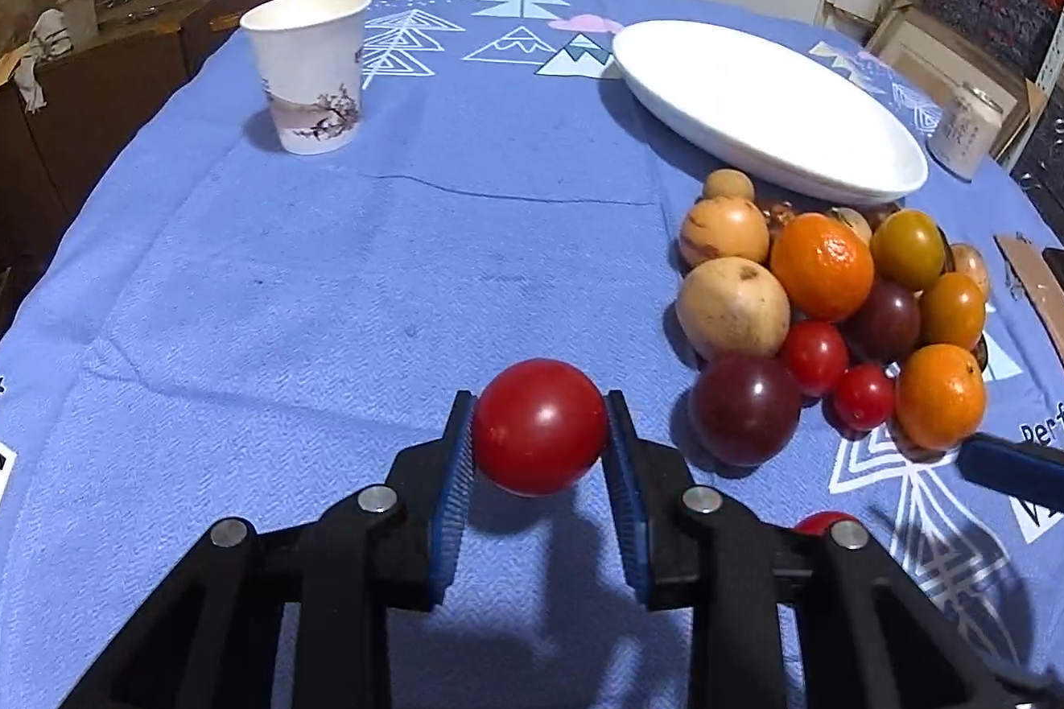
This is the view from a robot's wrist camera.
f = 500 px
Query: Which direction, right or left from the camera's perspective, does the paper cup travel if someone pushes it directly toward the tomato at pixel x=538, y=417?
Result: Right.
Query: Which way should the camera pan to push the white plate at pixel x=766, y=109 out of the frame as quickly as possible: left or right?
Result: Left.
Query: If the centre marker had to be moved to sit on the paper cup, should the marker go left or right?
Result: Left.
